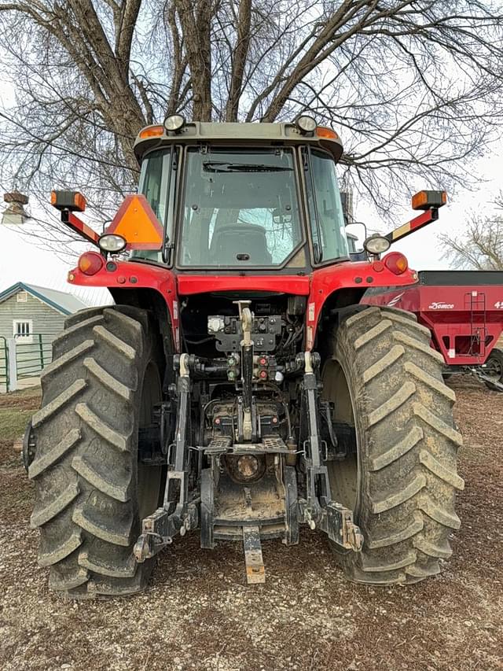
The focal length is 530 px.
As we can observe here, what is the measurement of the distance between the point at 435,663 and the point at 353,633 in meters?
0.35

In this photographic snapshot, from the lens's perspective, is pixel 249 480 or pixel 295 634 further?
pixel 249 480

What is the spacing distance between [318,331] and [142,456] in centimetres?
129

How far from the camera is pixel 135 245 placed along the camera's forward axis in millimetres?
2986

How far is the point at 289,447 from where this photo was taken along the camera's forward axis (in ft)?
9.77

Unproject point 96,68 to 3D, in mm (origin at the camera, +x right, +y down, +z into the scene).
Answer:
(-2754, -4741, 9375)

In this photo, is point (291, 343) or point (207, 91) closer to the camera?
point (291, 343)

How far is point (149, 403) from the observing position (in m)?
3.21

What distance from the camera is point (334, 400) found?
135 inches

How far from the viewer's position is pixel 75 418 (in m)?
2.40

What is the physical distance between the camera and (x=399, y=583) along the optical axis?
2562mm

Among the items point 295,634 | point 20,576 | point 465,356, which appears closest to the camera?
point 295,634

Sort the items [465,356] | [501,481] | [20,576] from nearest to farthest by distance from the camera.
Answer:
[20,576], [501,481], [465,356]

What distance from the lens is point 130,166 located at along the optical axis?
379 inches

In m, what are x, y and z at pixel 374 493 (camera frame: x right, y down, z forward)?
(0.57, 0.73, 2.45)

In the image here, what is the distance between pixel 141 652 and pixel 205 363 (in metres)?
1.48

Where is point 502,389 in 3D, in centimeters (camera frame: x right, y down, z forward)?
(466, 101, 980)

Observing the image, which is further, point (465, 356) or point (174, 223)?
point (465, 356)

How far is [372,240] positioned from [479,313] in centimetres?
656

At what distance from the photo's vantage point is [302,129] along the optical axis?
3.26 metres

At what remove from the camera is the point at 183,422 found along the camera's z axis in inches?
105

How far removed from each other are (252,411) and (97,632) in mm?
1251

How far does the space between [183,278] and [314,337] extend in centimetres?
81
